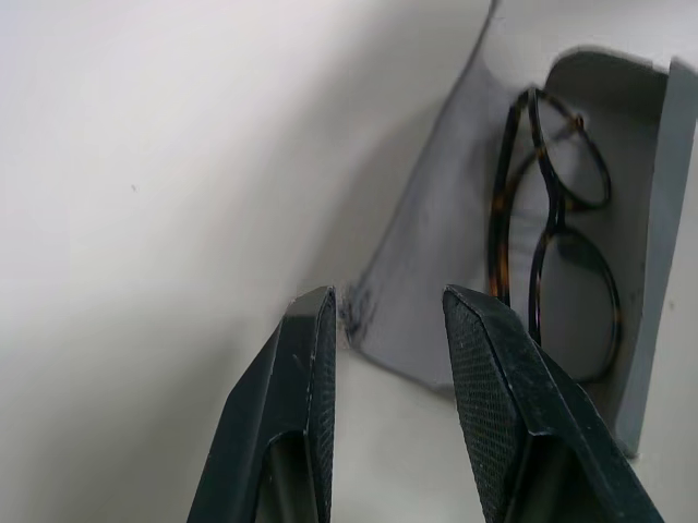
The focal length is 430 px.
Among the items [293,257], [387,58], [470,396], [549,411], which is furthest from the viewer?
[387,58]

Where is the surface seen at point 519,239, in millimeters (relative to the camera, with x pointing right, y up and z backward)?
(67, 10, -171)

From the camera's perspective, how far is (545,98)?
19.5cm

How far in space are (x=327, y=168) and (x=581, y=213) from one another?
10.5cm

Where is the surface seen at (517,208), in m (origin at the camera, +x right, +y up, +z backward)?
(0.068, 0.023, -0.176)

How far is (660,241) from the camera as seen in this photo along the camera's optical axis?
0.485ft

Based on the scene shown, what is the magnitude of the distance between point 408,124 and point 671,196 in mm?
104

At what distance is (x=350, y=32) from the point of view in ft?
0.718

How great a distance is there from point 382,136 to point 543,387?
0.146 meters

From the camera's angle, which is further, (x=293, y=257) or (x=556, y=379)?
(x=293, y=257)

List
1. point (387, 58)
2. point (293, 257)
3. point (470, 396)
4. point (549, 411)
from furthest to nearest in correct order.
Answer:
point (387, 58) > point (293, 257) > point (470, 396) > point (549, 411)

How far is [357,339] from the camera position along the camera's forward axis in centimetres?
14.7

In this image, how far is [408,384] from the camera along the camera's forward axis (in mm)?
133

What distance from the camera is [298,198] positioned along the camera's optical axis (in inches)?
6.95

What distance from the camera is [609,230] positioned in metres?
0.169

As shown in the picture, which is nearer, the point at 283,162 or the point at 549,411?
the point at 549,411

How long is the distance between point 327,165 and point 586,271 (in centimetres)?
11.1

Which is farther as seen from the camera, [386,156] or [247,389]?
[386,156]

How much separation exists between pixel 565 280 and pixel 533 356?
0.351ft

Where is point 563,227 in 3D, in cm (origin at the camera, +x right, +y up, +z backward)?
(8.4, 1.5, -17.1)

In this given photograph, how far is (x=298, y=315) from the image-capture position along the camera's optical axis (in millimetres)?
83

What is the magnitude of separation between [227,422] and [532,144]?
0.174m

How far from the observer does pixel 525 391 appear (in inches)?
2.50
